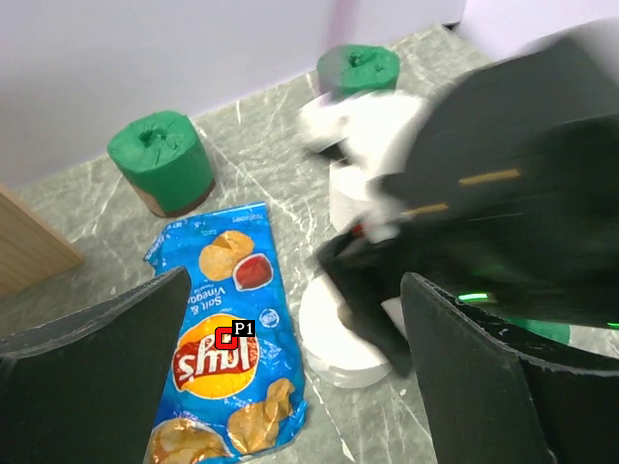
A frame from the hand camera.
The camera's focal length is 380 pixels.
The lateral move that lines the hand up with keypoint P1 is 3.6 inches left.
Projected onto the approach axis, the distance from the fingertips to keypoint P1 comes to 4.2 inches.
